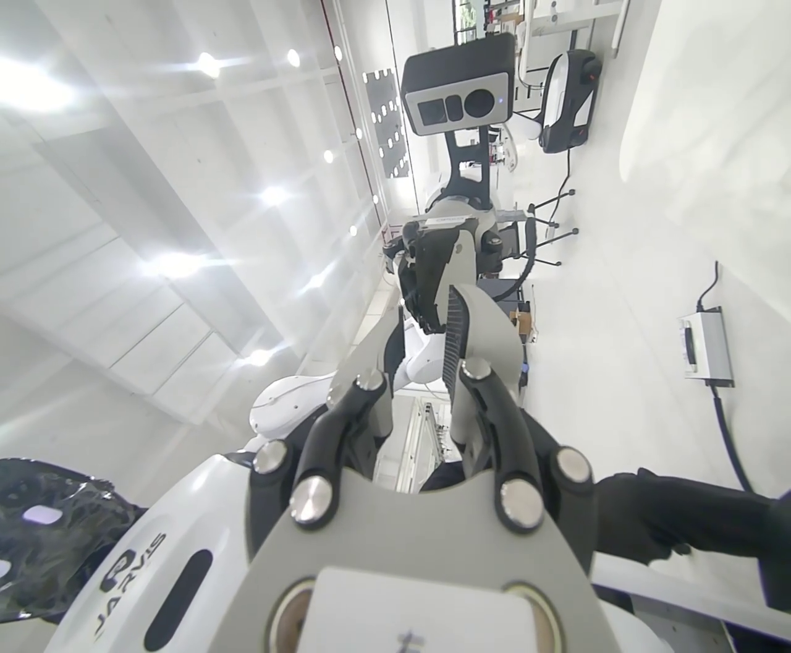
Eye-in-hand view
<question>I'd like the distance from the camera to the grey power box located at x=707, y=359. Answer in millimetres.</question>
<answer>963 millimetres.</answer>
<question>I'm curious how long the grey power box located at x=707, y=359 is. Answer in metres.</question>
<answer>0.240 metres.</answer>
